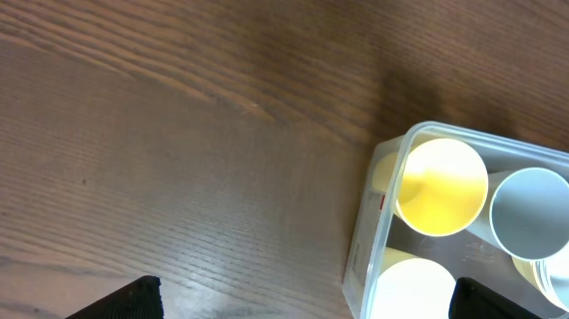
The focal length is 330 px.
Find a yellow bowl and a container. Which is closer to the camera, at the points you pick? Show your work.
Yellow bowl: pixel (444, 180), depth ≈ 29.3 cm
Container: pixel (466, 255), depth ≈ 35.2 cm
Comparison: 29.3 < 35.2
Closer to the camera: yellow bowl
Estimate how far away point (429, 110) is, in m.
0.34
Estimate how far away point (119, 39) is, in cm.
29.5
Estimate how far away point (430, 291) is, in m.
0.25
